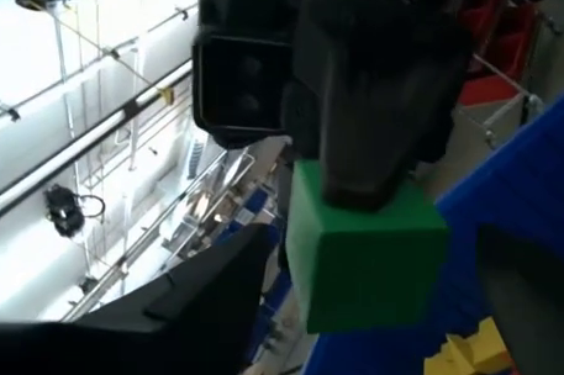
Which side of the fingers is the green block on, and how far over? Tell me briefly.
Close to 0.4 cm left.
